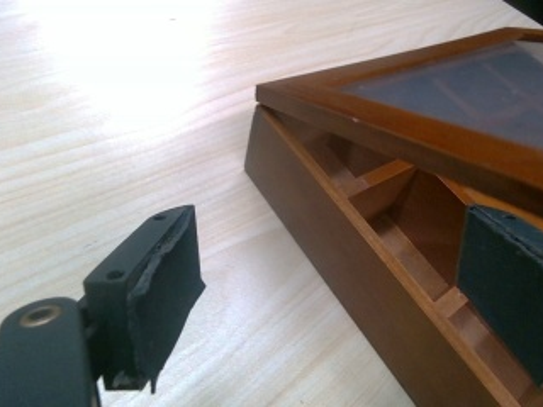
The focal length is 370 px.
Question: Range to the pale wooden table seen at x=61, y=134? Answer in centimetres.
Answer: 22.2 centimetres, roughly.

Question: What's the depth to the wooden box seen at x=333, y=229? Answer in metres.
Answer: Around 0.179 metres.

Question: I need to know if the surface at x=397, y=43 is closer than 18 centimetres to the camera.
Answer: nope

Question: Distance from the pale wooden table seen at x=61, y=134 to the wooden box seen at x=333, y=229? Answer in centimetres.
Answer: Close to 16.8 centimetres.

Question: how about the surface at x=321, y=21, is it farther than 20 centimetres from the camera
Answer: yep

